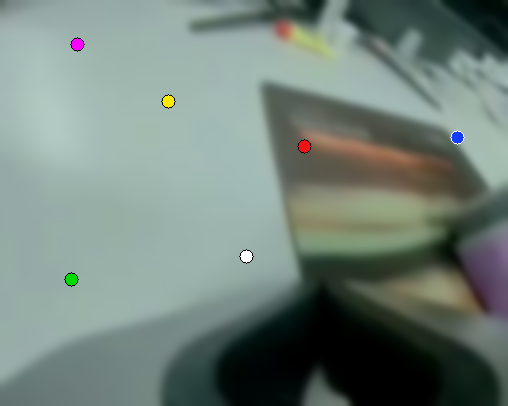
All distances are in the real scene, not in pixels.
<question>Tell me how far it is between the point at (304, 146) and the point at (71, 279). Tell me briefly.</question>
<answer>Looks like 13.9 cm.</answer>
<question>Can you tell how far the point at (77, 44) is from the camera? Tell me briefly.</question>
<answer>Maybe 16.4 cm.</answer>
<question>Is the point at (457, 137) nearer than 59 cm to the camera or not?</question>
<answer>Yep.</answer>
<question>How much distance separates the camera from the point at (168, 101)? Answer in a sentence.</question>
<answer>I'd estimate 16.1 cm.</answer>
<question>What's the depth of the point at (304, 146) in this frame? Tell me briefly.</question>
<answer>About 17.0 cm.</answer>
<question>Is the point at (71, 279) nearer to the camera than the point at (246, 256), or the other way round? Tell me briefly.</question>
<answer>The point at (71, 279).</answer>
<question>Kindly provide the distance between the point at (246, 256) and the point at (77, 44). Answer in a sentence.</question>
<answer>That's roughly 18.3 cm.</answer>
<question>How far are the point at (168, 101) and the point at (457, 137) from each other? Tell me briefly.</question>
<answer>roughly 32.1 cm</answer>
